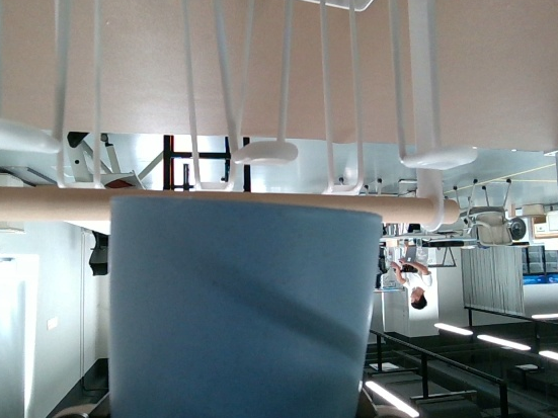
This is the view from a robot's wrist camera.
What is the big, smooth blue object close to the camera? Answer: A blue cup
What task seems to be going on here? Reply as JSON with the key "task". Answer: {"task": "moving a blue cup onto or off a white wire rack"}
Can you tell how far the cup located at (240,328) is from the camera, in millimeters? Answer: 88 mm
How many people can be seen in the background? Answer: One person can be seen in the background.
